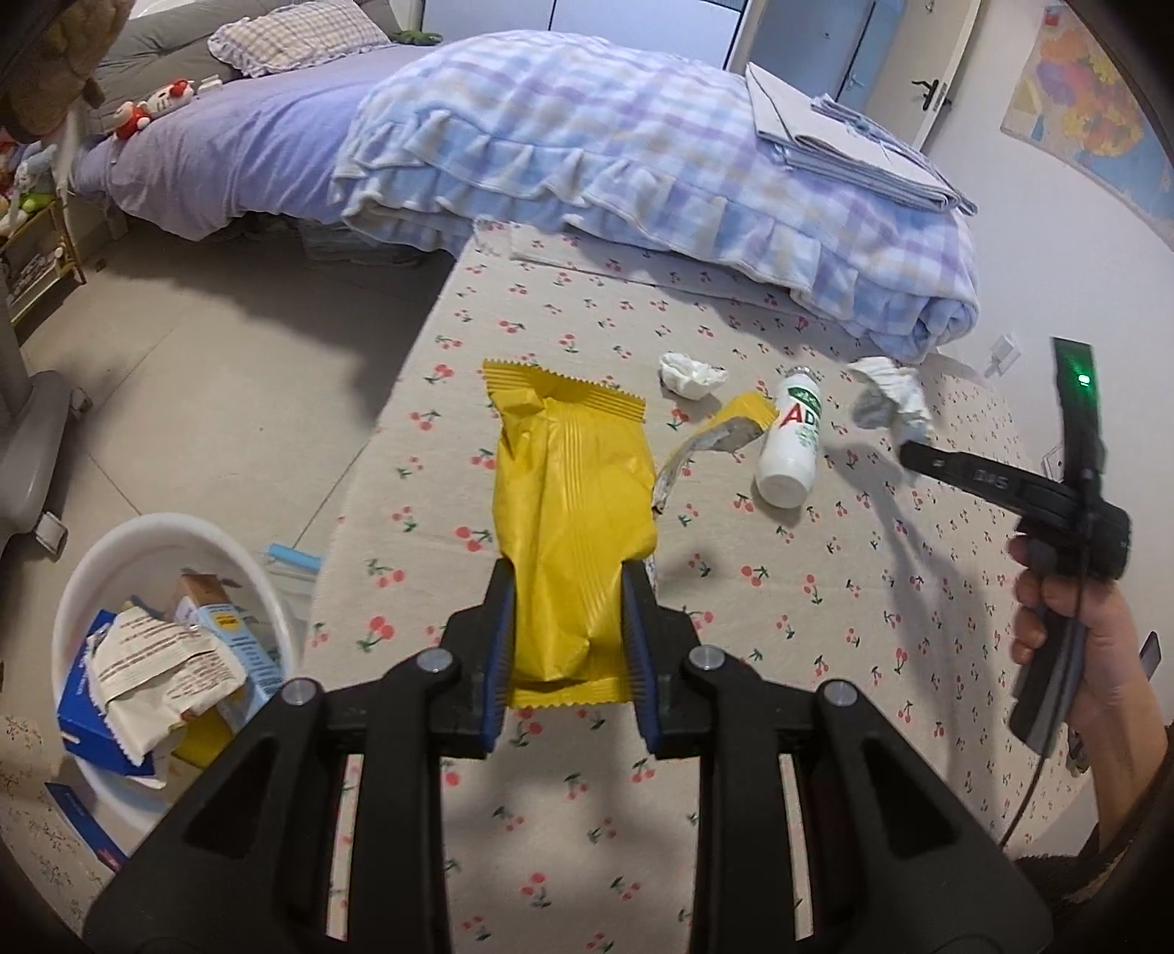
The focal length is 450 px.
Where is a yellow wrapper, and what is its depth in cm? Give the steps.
Location: (572, 492)
Endpoints: (497, 535), (654, 524)
Size in pixels = √((654 − 497)² + (535 − 524)²) = 157 px
Physical size ≈ 4.4 cm
Depth = focal length × physical size / size in pixels = 450 × 4.4 / 157 = 12.6 cm
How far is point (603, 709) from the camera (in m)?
0.176
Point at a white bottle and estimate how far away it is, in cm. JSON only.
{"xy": [784, 475], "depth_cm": 23.4}
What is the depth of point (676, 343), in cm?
32.5
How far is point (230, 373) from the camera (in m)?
0.596
